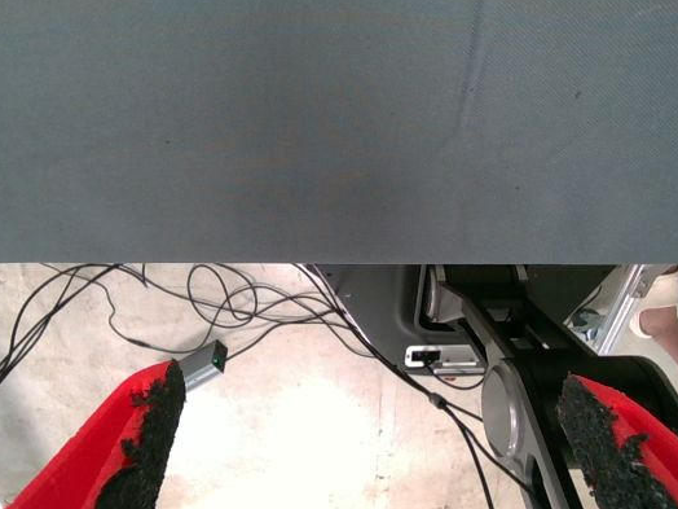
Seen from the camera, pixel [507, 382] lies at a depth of 21 inches.
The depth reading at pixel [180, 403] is 4 inches.
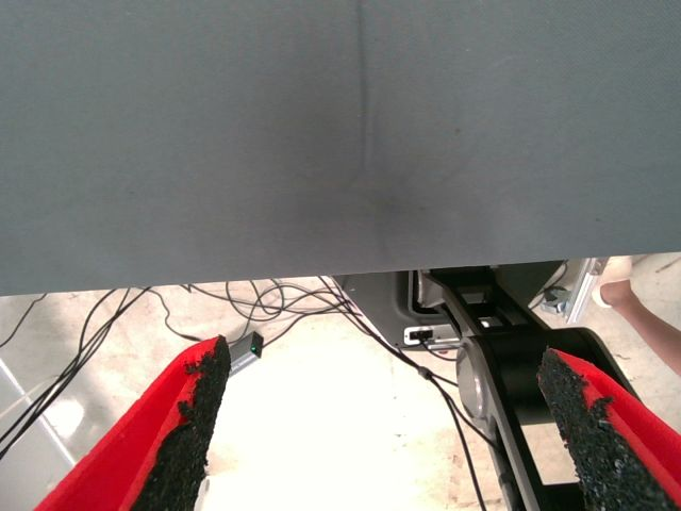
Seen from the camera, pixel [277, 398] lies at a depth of 65 inches.
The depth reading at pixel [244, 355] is 54 inches.
